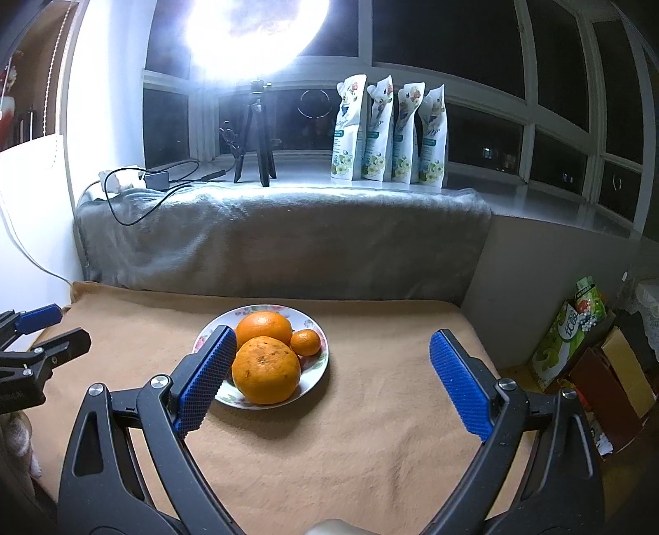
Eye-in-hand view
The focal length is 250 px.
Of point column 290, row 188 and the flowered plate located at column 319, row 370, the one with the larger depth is point column 290, row 188.
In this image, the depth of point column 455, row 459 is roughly 18.0 cm.
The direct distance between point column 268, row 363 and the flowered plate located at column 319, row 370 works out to 7.3 cm.
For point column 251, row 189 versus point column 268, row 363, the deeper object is point column 251, row 189.
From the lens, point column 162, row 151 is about 75.6 cm away.
